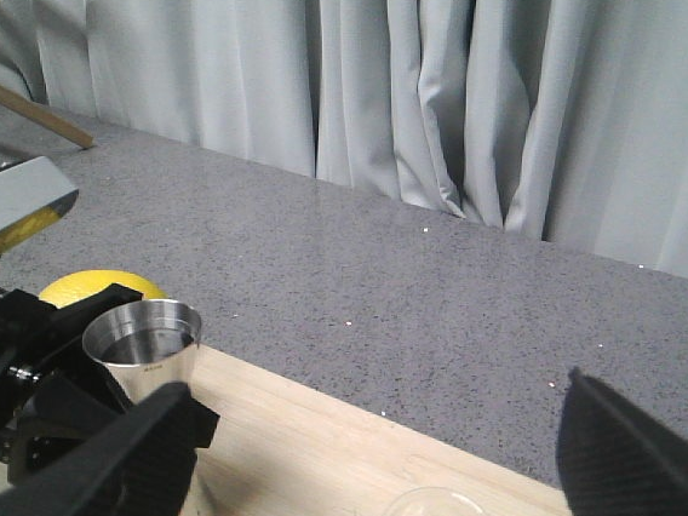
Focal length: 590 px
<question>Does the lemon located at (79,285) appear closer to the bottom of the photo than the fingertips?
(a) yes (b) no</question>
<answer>b</answer>
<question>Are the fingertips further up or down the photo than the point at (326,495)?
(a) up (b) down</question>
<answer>a</answer>
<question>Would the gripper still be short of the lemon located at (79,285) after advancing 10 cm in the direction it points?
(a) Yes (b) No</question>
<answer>a</answer>
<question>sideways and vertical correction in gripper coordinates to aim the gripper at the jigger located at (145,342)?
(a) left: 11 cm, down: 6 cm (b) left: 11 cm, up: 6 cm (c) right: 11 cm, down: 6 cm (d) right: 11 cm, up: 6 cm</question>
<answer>a</answer>
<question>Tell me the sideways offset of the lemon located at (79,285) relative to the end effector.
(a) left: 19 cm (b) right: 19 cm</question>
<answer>a</answer>
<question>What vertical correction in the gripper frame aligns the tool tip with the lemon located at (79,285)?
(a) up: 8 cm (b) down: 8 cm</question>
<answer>b</answer>
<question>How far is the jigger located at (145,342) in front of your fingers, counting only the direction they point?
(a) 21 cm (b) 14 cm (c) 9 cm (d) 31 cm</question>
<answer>b</answer>
